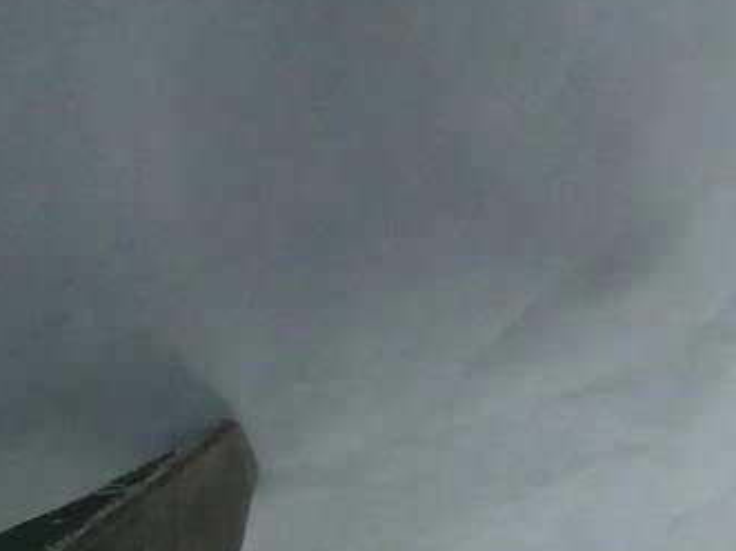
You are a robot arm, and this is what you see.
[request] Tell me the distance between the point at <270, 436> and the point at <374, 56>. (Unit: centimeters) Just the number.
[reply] 6.2
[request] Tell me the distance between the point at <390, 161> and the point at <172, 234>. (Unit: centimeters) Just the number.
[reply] 3.3
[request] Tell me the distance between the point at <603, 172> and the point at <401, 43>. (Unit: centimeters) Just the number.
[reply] 4.3
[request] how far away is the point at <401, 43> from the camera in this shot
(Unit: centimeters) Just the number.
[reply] 14.0
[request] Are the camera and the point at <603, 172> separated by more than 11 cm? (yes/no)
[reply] yes
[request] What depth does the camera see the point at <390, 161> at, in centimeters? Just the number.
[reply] 14.7
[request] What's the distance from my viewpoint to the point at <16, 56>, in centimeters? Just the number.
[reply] 12.5
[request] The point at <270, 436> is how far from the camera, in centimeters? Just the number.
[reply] 15.9
